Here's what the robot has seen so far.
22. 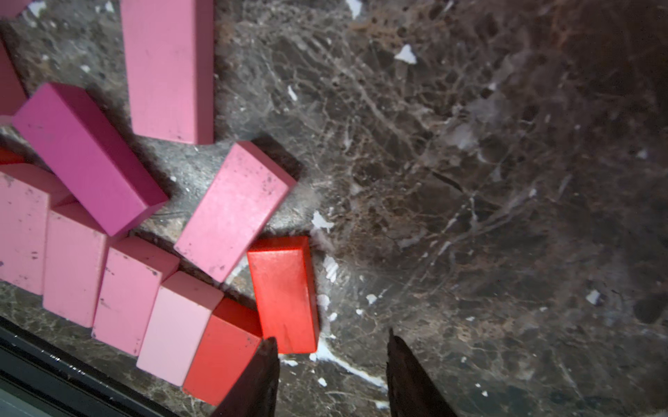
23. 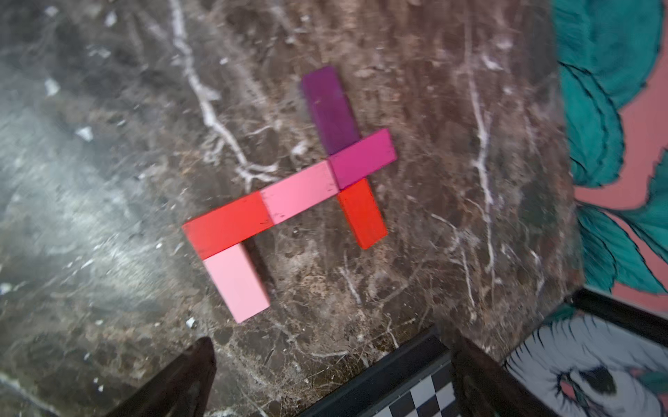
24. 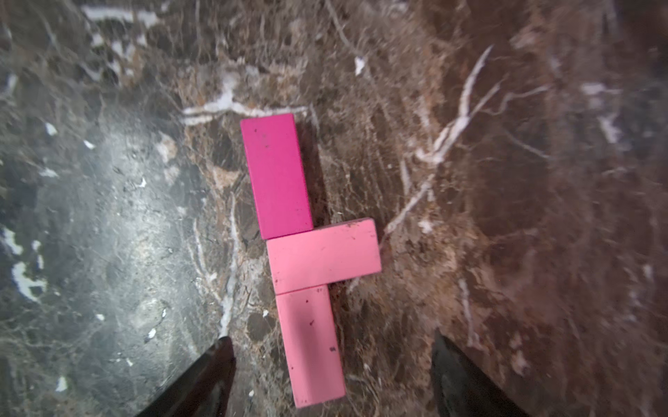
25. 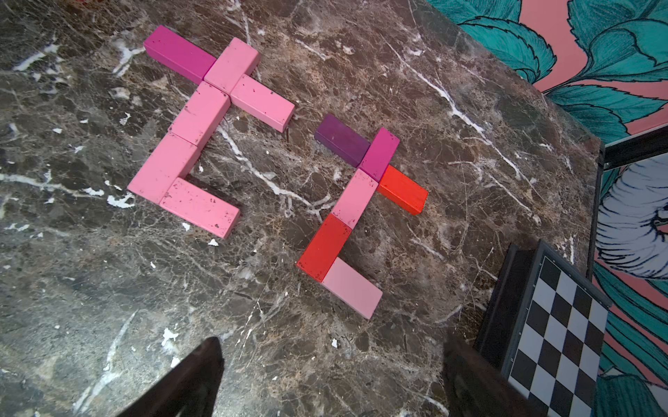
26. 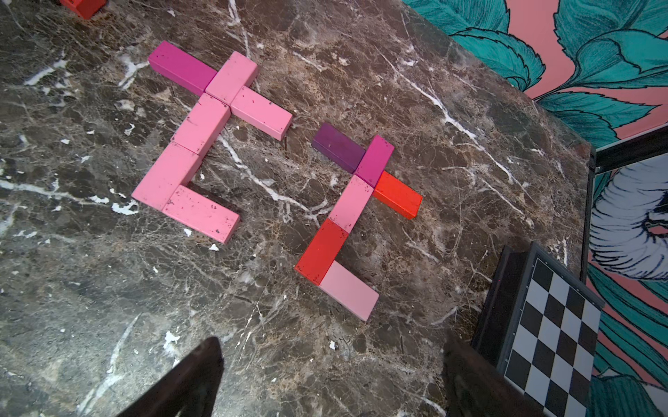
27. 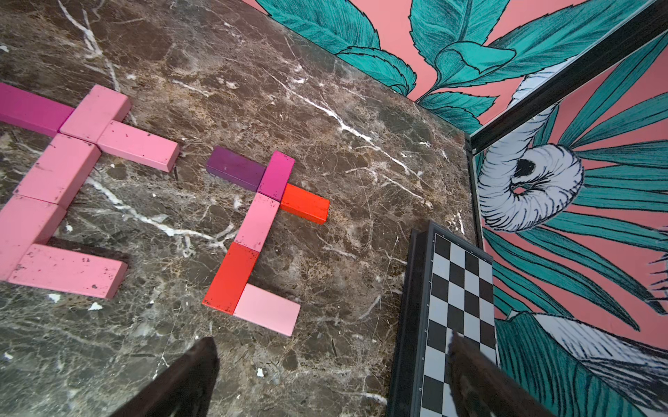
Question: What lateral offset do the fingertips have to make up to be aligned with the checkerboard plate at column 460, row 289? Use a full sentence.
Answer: The lateral move that lines the hand up with the checkerboard plate at column 460, row 289 is 0.173 m to the right.

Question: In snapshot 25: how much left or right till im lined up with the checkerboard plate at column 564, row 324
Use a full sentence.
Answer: Lining my fingers up with the checkerboard plate at column 564, row 324 takes a sideways move of 0.271 m to the right.

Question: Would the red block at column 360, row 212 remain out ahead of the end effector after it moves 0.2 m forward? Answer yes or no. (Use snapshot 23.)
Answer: no

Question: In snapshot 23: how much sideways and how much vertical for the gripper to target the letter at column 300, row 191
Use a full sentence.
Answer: In the wrist camera view, aligning the jaws with the letter at column 300, row 191 takes a move of 0.028 m to the left and 0.015 m up.

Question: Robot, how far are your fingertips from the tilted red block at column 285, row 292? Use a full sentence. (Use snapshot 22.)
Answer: The tilted red block at column 285, row 292 lies roughly 0.037 m from the fingertips.

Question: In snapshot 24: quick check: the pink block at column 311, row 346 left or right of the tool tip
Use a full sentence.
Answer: Relative to the end effector, the pink block at column 311, row 346 falls on the left.

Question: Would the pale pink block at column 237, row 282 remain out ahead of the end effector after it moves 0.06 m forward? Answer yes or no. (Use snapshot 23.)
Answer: yes

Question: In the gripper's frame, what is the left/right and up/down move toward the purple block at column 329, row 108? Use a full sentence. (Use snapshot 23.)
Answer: You point straight at the purple block at column 329, row 108 after moving 0.003 m to the left and 0.074 m up.

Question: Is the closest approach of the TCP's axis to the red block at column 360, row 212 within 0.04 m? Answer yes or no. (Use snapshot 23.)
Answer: yes

